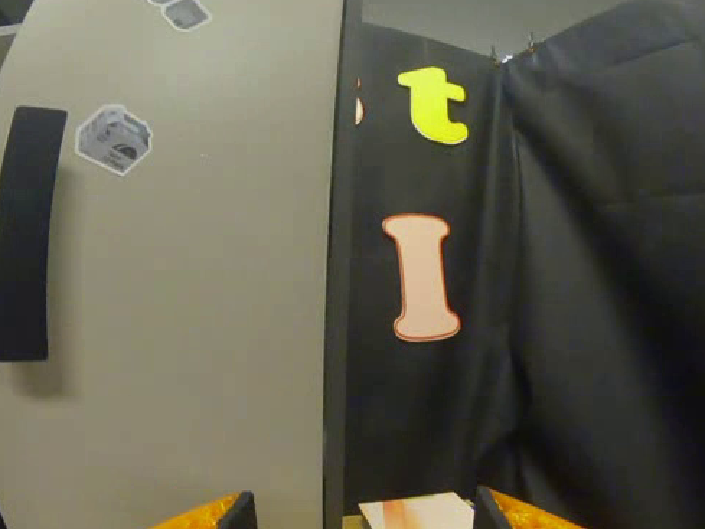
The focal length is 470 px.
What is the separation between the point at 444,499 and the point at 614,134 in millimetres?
908

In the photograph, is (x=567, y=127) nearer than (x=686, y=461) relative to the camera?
No

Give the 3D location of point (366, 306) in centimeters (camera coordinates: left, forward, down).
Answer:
(-2.9, 90.5, 9.4)

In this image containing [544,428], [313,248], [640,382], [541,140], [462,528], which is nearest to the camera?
[313,248]

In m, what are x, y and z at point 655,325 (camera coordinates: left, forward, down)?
(-0.593, 0.746, 0.121)

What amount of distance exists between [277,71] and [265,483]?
0.356 meters

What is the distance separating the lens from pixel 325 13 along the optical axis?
34.4 cm

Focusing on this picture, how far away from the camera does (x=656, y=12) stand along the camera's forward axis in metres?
0.704

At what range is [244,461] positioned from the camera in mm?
297

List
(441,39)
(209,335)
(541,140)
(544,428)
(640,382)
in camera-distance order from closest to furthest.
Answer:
(209,335) < (640,382) < (544,428) < (541,140) < (441,39)

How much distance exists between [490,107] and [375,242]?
631mm

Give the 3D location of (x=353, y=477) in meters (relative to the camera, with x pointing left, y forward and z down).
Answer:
(-0.002, 0.849, 0.498)

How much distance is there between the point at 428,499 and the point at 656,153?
867 millimetres

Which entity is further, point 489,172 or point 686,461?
point 489,172

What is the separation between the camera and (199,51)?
0.280m

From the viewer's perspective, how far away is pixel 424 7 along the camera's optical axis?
1.239 metres

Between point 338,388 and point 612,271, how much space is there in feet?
2.495

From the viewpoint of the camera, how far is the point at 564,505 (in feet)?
2.743

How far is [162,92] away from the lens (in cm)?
26.5

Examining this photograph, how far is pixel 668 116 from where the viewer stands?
2.374ft

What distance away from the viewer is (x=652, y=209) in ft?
2.526

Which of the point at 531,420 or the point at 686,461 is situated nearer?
the point at 686,461

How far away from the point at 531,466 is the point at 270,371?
0.928 metres
